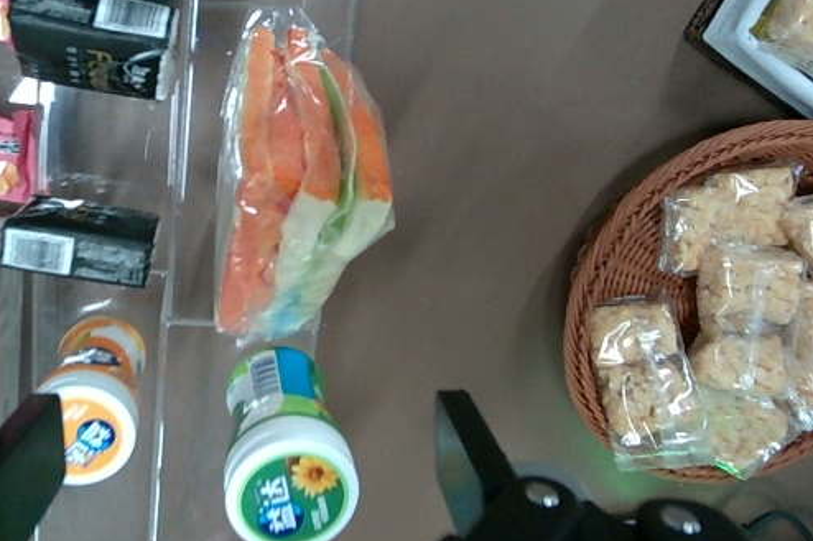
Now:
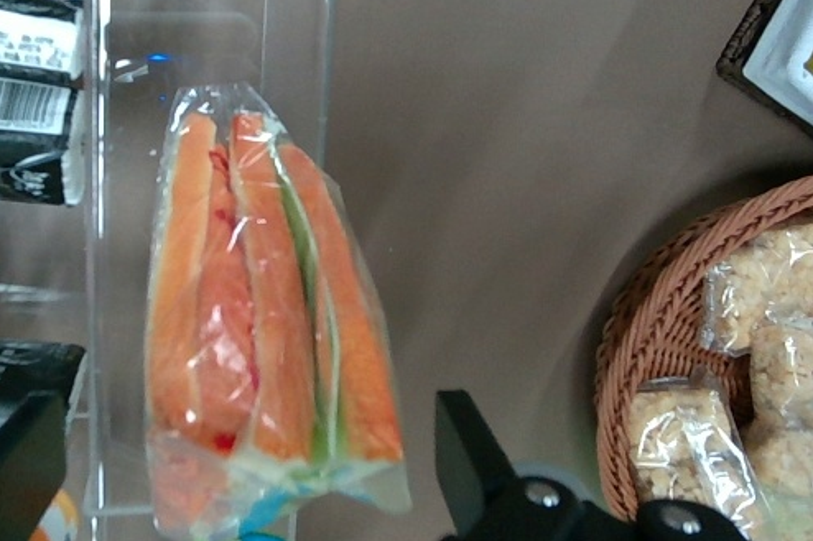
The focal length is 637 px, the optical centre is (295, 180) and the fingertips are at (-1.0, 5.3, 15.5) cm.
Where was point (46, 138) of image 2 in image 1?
[153, 40]
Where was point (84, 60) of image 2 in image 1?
out of view
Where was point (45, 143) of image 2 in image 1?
[152, 44]
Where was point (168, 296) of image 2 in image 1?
[249, 120]
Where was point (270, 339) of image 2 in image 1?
[313, 144]
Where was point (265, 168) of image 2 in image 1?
[310, 61]
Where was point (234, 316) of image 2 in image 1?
[291, 132]
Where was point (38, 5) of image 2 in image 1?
out of view
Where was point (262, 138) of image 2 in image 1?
[308, 44]
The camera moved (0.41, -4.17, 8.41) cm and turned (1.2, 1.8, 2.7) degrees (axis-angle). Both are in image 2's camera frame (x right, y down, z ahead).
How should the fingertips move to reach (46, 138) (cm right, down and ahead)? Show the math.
In image 1: (153, 40)
Lens distortion: small
Corrected for the turn = (153, 40) rotated by (-1.2, -1.8, -2.7) degrees = (126, 60)
Shift in x = 126 - 46 = 80 px
Pixels from centre = 126 - 295 = -169 px
Depth = (focal length · move right - pixels from centre · move ahead) / shift = (637 · 0.41 - (-169) · 8.41) / 80 = (261.17 - (-1421.29)) / 80 = 1682.46 / 80 = 21.0 cm
Right of the camera = (x - centre x) · depth / focal length = (46 - 295) · 21.0 / 637 = -8.2 cm
Down from the camera = (y - centre y) · depth / focal length = (138 - 180) · 21.0 / 637 = -1.4 cm
Offset = (right, down, depth) - fingertips = (-8.2, -1.4, 21.0) - (-1.0, 5.3, 15.5) = (-7.2, -6.7, 5.5) cm
Between the fingers? no
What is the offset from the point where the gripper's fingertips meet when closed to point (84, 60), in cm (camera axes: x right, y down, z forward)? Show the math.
In image 1: out of view, so can't triangulate
Depth by eye ≈ 21.1 cm
Right of the camera = (x - centre x) · depth / focal length = (84 - 295) · 21.1 / 637 = -7.0 cm
Down from the camera = (y - centre y) · depth / focal length = (60 - 180) · 21.1 / 637 = -4.0 cm
Offset = (right, down, depth) - fingertips = (-7.0, -4.0, 21.1) - (-1.0, 5.3, 15.5) = (-6.0, -9.3, 5.6) cm
Between the fingers? no
